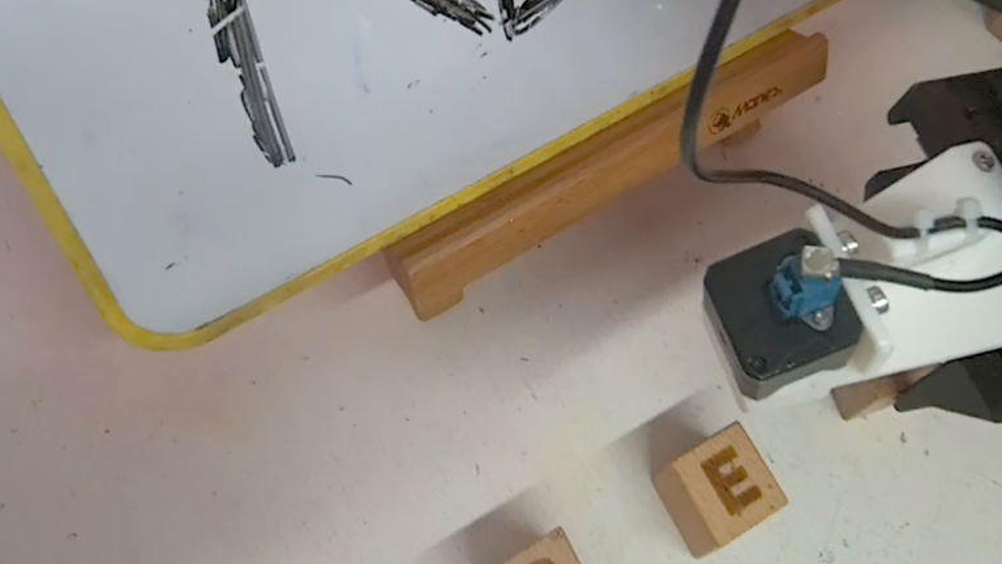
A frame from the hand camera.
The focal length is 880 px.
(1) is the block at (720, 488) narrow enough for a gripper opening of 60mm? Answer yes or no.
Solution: Yes
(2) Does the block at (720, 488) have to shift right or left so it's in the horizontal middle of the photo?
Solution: Left
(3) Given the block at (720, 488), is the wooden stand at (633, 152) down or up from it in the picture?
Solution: Up
